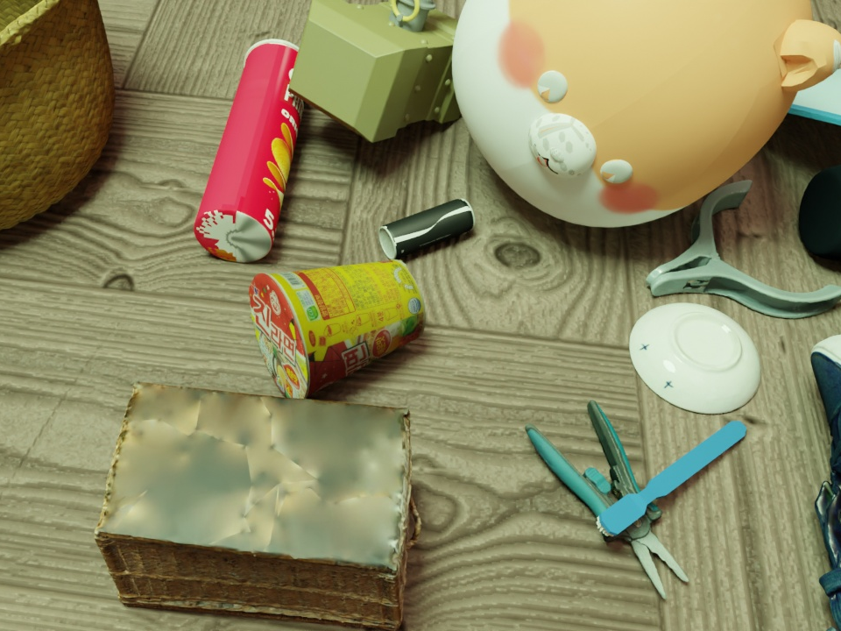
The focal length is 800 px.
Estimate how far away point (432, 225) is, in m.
0.688
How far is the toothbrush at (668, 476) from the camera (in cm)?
57.6
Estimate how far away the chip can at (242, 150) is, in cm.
73.1
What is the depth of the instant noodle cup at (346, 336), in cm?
61.4
